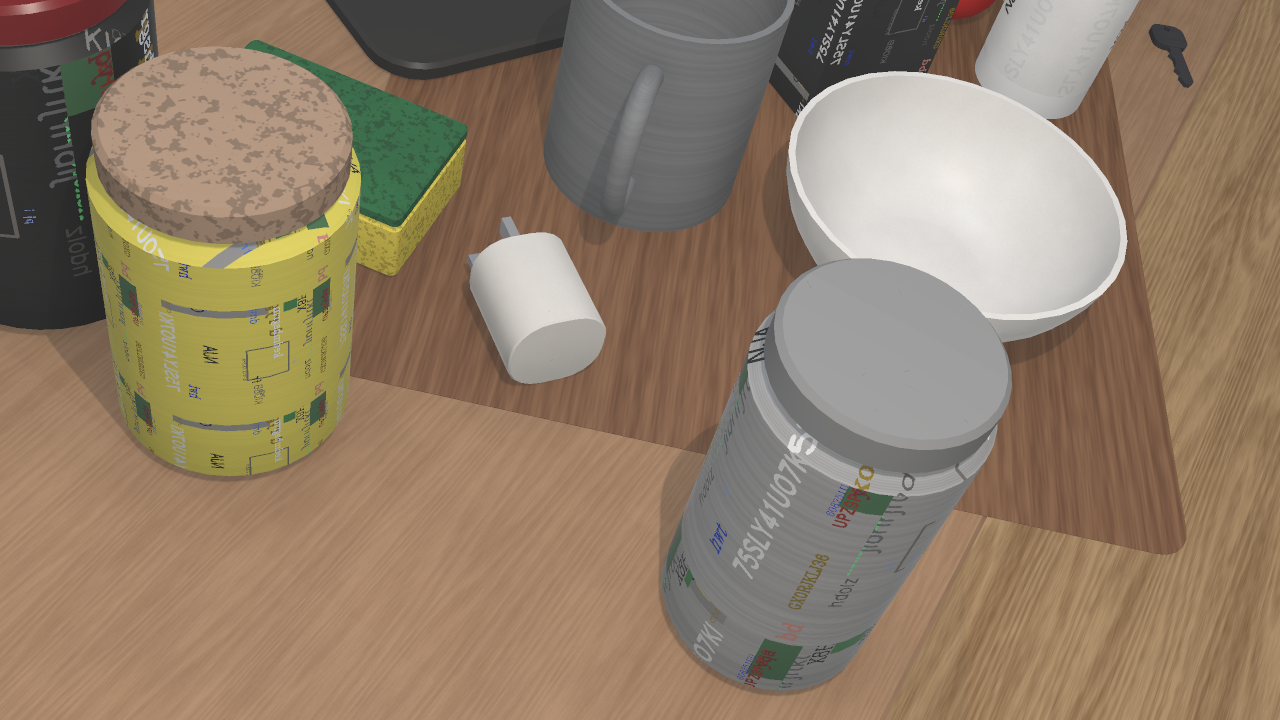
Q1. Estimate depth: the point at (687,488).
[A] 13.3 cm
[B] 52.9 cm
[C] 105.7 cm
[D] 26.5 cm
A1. [B]

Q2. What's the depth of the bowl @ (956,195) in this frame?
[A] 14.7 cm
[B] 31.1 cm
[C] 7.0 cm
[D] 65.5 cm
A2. [D]

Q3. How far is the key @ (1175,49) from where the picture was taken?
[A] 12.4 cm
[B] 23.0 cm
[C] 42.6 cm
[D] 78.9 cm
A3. [D]

